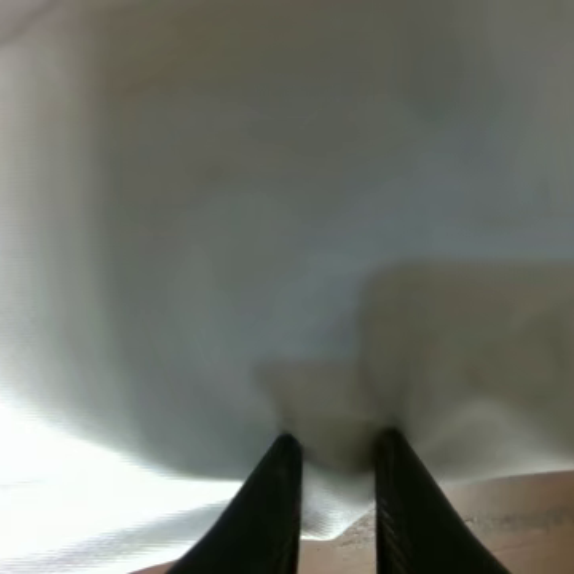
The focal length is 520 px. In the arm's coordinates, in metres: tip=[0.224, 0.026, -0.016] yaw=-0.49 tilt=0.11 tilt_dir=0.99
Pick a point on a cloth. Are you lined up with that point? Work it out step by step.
Cloth: at (327, 220)
Spot straight below the gripper: (336, 473)
Offset right in the image ≈ -0.002 m
Offset up in the image ≈ 0.046 m
Image right, in the arm's axes = (cos(yaw), sin(yaw)) = (cos(-0.49), sin(-0.49)) = (0.882, -0.471)
Image up, in the arm's axes = (-sin(yaw), cos(yaw)) = (0.471, 0.882)
Move = offset right × image right + offset up × image up = -0.002 × (0.882, -0.471) + 0.046 × (0.471, 0.882) = (0.020, 0.042) m
New position = tip + move = (0.224, 0.026) + (0.020, 0.042) = (0.244, 0.068) m
Distance to move = √(0.020² + 0.042²) = 0.047 m
Lined up (within 0.02 m)? 0.047 ≥ 0.02, so no
